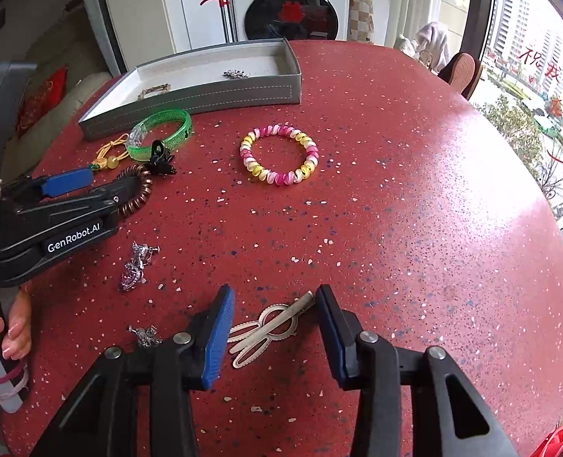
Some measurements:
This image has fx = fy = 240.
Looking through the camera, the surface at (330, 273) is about 13.7 cm away.
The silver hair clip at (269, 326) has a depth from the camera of 11.8 cm.
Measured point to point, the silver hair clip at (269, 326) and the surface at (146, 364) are 6.8 cm apart.
